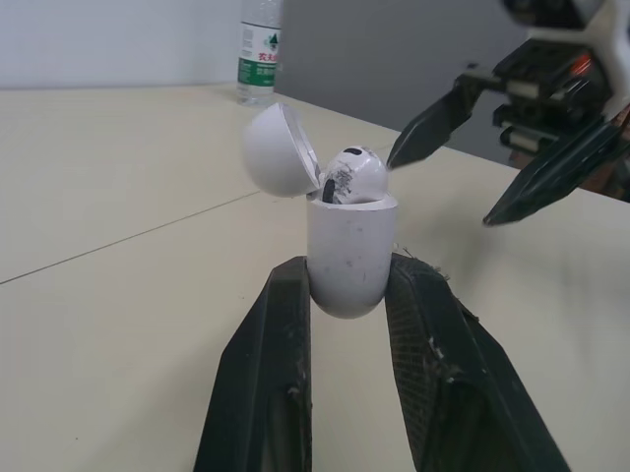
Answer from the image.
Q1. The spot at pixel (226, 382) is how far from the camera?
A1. 61 millimetres

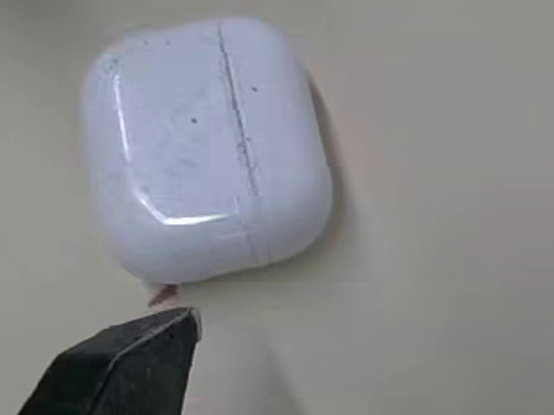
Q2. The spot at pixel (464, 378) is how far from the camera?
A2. 128 millimetres

